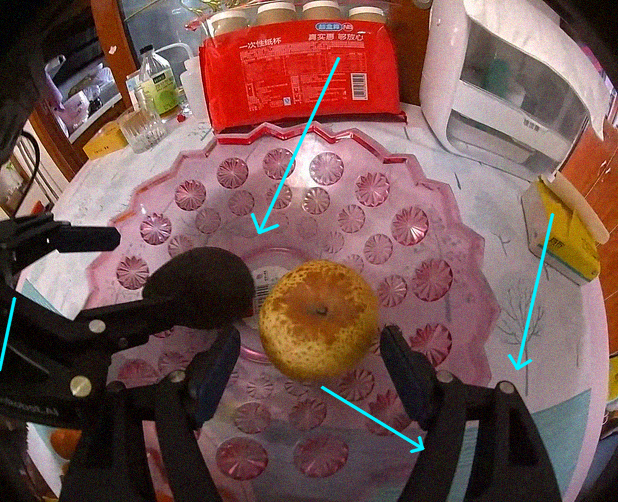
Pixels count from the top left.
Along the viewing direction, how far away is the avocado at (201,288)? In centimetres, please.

about 13.3 centimeters

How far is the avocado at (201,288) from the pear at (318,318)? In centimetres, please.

about 7.5 centimeters

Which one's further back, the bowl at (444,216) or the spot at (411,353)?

the bowl at (444,216)

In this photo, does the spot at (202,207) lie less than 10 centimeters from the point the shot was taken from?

no

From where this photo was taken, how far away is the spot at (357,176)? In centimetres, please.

about 18.3 centimeters

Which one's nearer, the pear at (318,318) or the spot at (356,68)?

the pear at (318,318)

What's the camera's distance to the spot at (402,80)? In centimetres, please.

about 31.4 centimeters

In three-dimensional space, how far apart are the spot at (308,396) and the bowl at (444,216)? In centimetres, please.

about 14.8 centimeters

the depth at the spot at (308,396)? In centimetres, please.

about 13.3 centimeters

